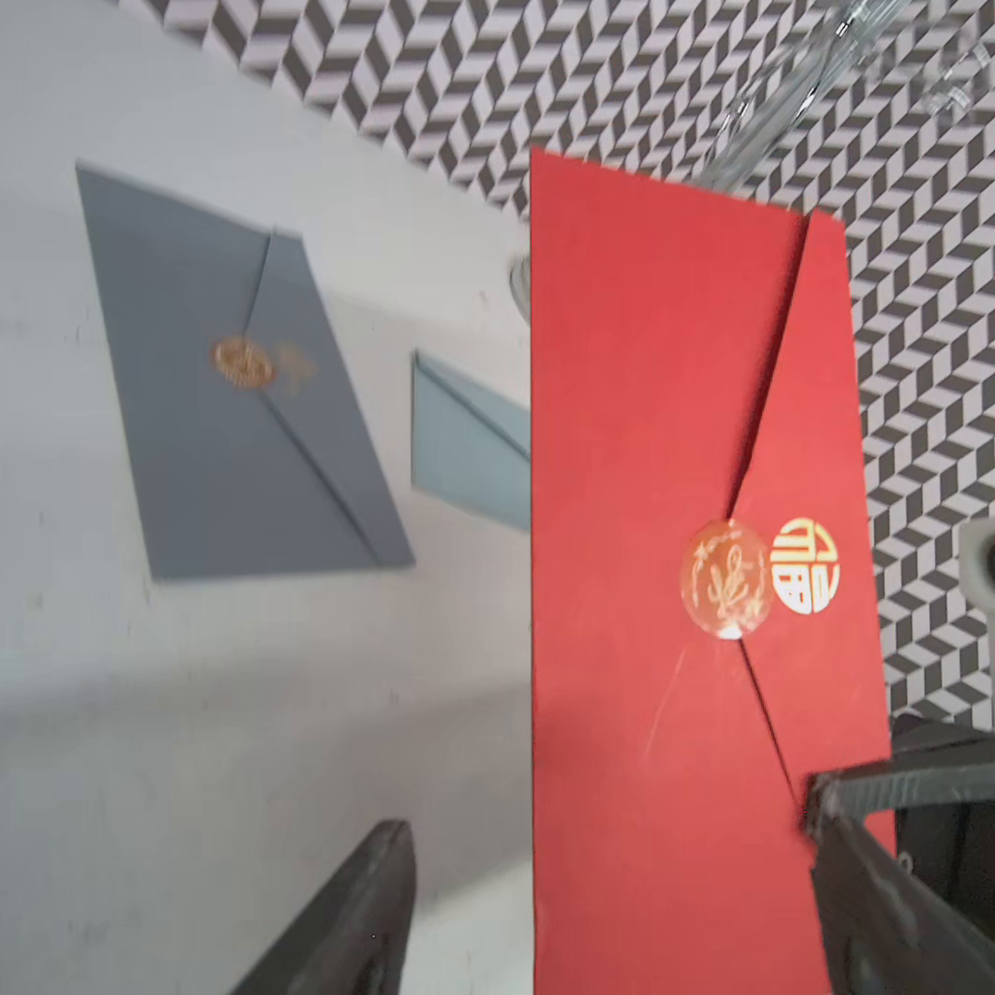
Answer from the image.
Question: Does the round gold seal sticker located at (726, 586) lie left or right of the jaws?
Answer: Right.

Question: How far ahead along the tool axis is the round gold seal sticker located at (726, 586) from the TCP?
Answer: 0.08 meters or so.

